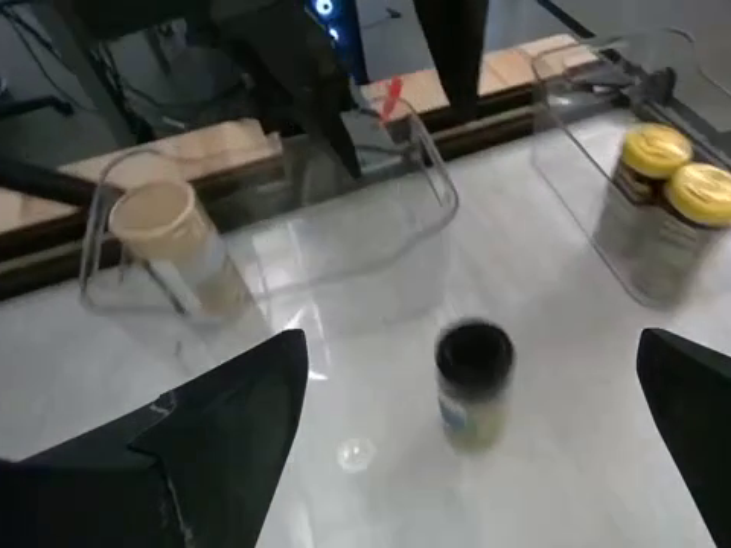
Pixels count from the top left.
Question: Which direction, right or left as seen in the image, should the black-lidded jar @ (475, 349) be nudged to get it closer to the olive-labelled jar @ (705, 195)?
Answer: Right.

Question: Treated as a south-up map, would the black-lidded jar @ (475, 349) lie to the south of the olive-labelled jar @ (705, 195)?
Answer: No.

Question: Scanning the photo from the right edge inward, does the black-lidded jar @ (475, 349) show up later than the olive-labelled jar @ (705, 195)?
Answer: Yes.

